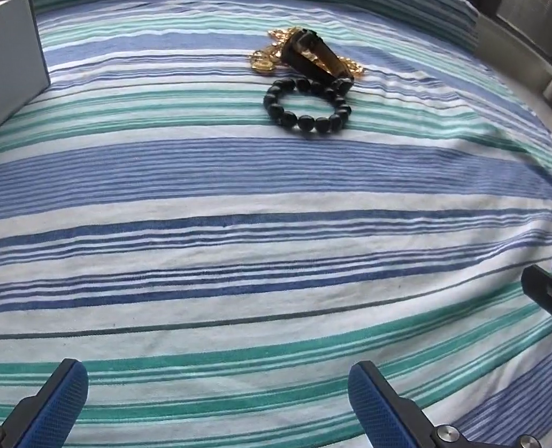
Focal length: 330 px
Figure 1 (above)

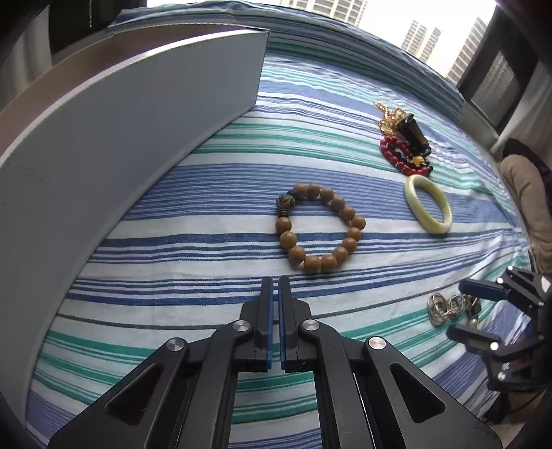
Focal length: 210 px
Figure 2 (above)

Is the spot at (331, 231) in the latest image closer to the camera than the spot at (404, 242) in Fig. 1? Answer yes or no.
Yes
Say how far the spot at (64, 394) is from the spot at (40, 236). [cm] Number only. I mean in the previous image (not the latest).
10.2
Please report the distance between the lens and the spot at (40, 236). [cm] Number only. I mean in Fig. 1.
14.2
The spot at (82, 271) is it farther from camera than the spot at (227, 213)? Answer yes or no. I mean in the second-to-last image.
No
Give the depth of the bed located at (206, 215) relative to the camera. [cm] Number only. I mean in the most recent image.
14.2
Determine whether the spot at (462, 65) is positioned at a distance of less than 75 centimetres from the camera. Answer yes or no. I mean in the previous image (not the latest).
Yes
